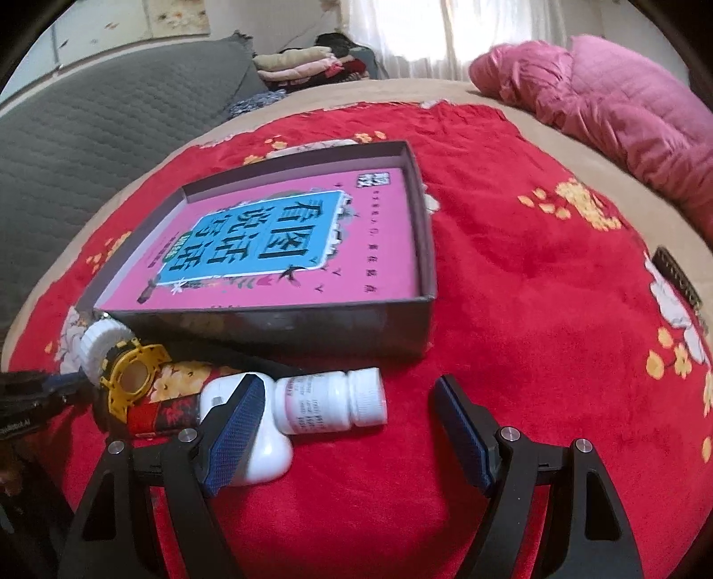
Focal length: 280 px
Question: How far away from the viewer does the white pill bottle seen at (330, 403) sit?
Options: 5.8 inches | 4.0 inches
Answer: 4.0 inches

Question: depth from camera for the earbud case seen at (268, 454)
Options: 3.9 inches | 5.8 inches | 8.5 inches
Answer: 3.9 inches

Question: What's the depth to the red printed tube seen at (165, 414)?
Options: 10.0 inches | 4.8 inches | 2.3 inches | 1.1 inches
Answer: 4.8 inches

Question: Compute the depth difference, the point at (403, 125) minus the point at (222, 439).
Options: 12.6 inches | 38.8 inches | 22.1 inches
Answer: 12.6 inches

